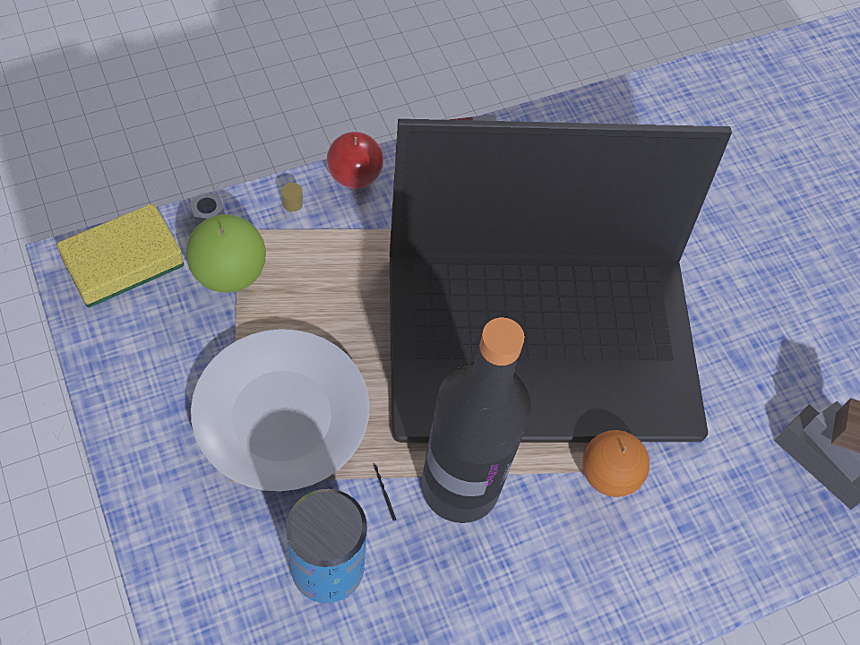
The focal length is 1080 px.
So how far away from us is the plate seen at [279, 409] in this picture? 41.3 in
the depth at the cap seen at [292, 197]? 45.3 in
Compared with pixel [80, 506], is pixel [182, 416] farther from the camera? (yes/no) No
